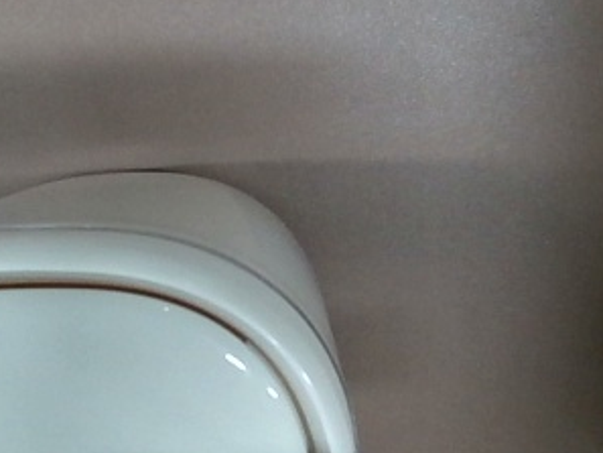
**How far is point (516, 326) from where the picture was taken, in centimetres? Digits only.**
29.1

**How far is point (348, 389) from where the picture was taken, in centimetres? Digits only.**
29.6

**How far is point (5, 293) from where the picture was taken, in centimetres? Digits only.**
14.3

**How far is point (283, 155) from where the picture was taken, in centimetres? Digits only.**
27.7

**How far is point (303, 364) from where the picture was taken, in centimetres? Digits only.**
15.1

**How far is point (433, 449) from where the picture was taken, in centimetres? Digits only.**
30.2

